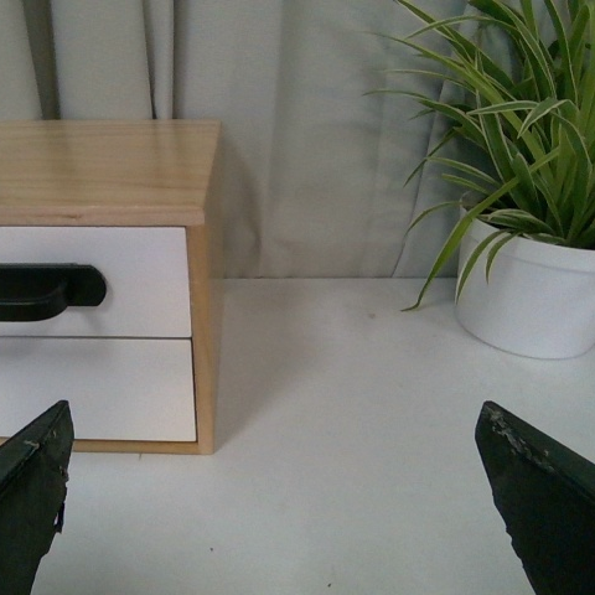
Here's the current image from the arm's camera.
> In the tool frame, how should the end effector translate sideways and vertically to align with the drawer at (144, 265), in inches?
It's 2.2 inches left and 2.4 inches down.
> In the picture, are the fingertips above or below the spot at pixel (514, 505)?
In the picture, the fingertips are above the spot at pixel (514, 505).
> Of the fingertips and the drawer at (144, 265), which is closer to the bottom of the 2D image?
The fingertips are closer to the bottom edge than the drawer at (144, 265).
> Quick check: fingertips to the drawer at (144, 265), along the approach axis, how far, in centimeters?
19.3 centimeters more.
